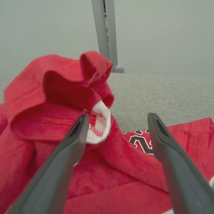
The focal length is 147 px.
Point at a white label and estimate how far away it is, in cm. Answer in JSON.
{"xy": [100, 125], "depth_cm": 11.2}
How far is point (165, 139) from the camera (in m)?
0.08
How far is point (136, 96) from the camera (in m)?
0.23
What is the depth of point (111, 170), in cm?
13.2
